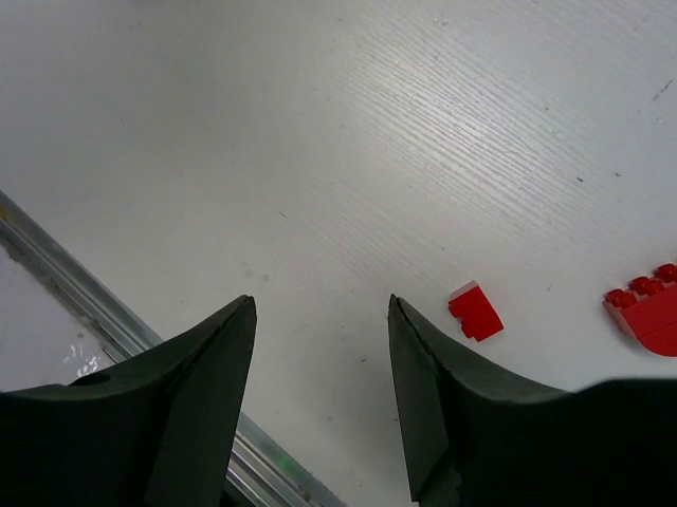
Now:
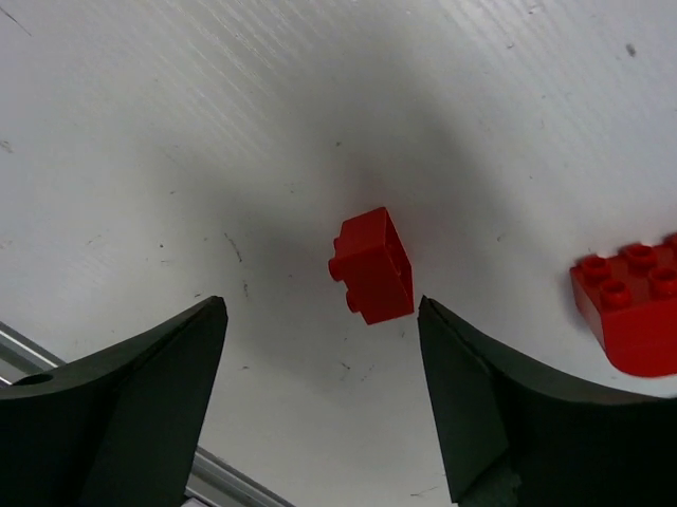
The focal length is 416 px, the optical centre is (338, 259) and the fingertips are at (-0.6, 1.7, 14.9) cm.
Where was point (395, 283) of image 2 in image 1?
[488, 312]
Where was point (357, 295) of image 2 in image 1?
[468, 324]
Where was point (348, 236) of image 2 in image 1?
[456, 296]
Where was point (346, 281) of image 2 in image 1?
[460, 316]
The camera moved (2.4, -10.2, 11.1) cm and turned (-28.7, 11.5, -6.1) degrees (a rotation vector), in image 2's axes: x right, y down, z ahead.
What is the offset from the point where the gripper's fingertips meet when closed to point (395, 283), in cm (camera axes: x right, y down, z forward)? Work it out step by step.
Same point in image 1: (488, 312)
Lens distortion: small
With the camera's turn undone = (488, 312) rotated by (28.7, -11.5, 6.1) degrees = (408, 110)
Shift in y = 110 − 283 = -173 px
Pixels from centre = 110 − 259 = -149 px
Depth = (focal length × move down − pixels from centre × move ahead) ÷ shift = (416 × (-10.2) − (-149) × 11.1) ÷ (-173) = (-4243.2 − (-1653.9)) ÷ (-173) = -2589.3 ÷ (-173) = 15.0 cm
Right of the camera = (x − centre x) × depth ÷ focal length = (395 − 338) × 15.0 ÷ 416 = 2.1 cm
Down from the camera = (y − centre y) × depth ÷ focal length = (283 − 259) × 15.0 ÷ 416 = 0.9 cm
From the fingertips = (right, down, depth) − fingertips = (2.1, 0.9, 15.0) − (-0.6, 1.7, 14.9) = (2.7, -0.8, 0.1) cm
Between the fingers? maybe
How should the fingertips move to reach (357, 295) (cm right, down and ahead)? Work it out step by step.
Same point in image 1: (468, 324)
Lens distortion: small
With the camera's turn undone = (468, 324) rotated by (28.7, -11.5, 6.1) degrees = (387, 120)
Shift in y = 120 − 295 = -175 px
Pixels from centre = 120 − 259 = -139 px
Depth = (focal length × move down − pixels from centre × move ahead) ÷ shift = (416 × (-10.2) − (-139) × 11.1) ÷ (-175) = (-4243.2 − (-1542.9)) ÷ (-175) = -2700.3 ÷ (-175) = 15.4 cm
Right of the camera = (x − centre x) × depth ÷ focal length = (357 − 338) × 15.4 ÷ 416 = 0.7 cm
Down from the camera = (y − centre y) × depth ÷ focal length = (295 − 259) × 15.4 ÷ 416 = 1.3 cm
From the fingertips = (right, down, depth) − fingertips = (0.7, 1.3, 15.4) − (-0.6, 1.7, 14.9) = (1.3, -0.4, 0.5) cm
Between the fingers? maybe
